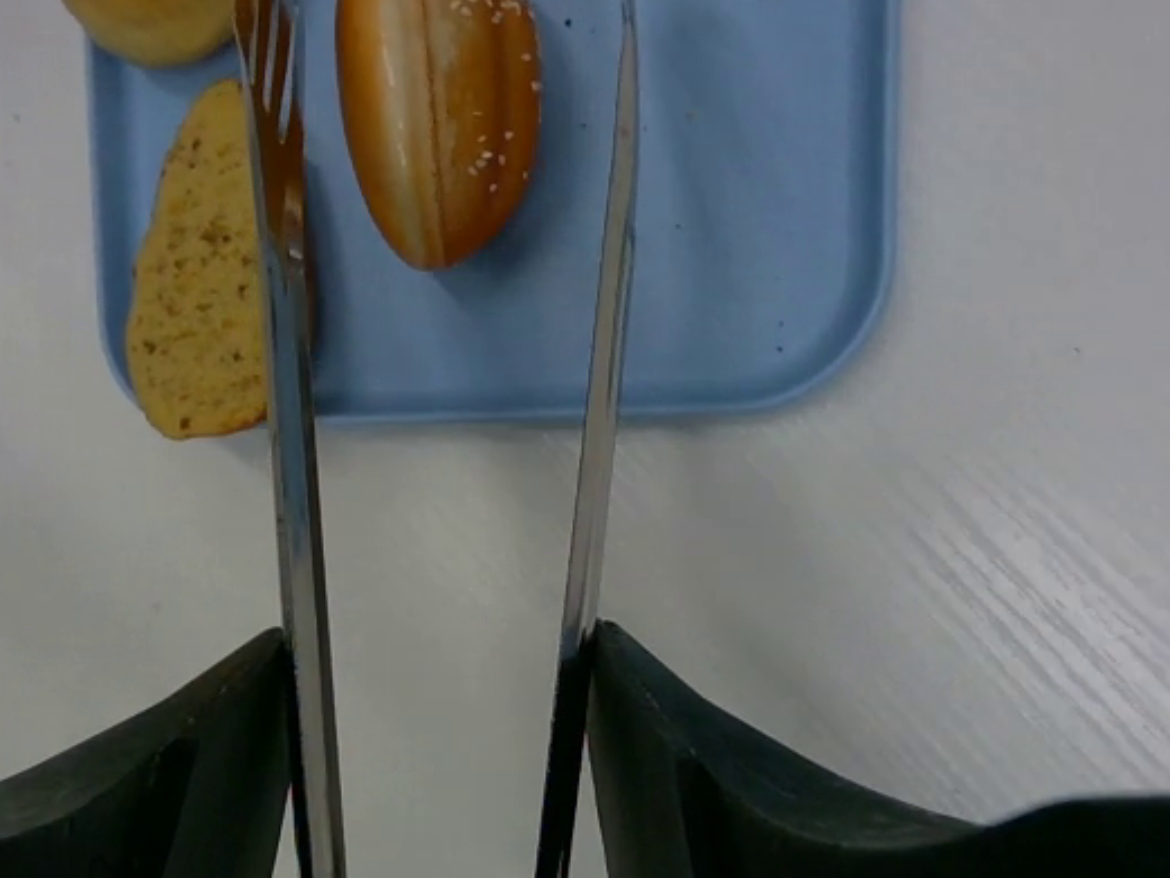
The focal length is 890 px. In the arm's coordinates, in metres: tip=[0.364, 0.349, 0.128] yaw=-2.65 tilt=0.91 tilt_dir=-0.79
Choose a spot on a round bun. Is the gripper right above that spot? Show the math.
Round bun: at (436, 57)
Going straight down, the gripper lands at: (574, 592)
Gap right in the image ≈ -0.016 m
Gap up in the image ≈ 0.117 m
Image right, in the arm's axes = (cos(yaw), sin(yaw)) = (cos(-2.65), sin(-2.65)) = (-0.882, -0.472)
Image up, in the arm's axes = (-sin(yaw), cos(yaw)) = (0.472, -0.882)
Move = gap right × image right + gap up × image up = -0.016 × (-0.882, -0.472) + 0.117 × (0.472, -0.882) = (0.069, -0.096) m
New position = tip + move = (0.364, 0.349) + (0.069, -0.096) = (0.433, 0.253) m
Length of the move = √(0.069² + (-0.096)²) = 0.118 m
Lined up (within 0.02 m)? 0.118 ≥ 0.02, so no
